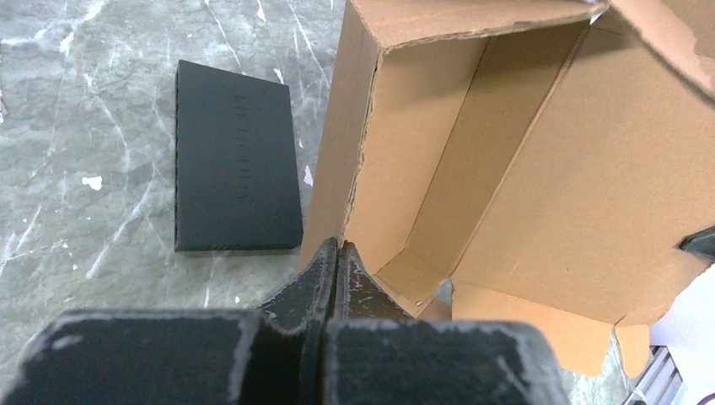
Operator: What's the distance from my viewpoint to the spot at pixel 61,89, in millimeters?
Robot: Its depth is about 269 millimeters.
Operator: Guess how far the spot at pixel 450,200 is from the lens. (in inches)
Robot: Around 12.9 inches.
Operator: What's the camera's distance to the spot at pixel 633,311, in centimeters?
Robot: Depth: 36.1 centimeters.
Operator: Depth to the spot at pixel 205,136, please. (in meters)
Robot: It's about 0.295 meters away.
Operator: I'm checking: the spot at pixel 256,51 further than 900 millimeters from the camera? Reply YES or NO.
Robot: NO
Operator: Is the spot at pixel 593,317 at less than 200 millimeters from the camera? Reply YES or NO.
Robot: NO
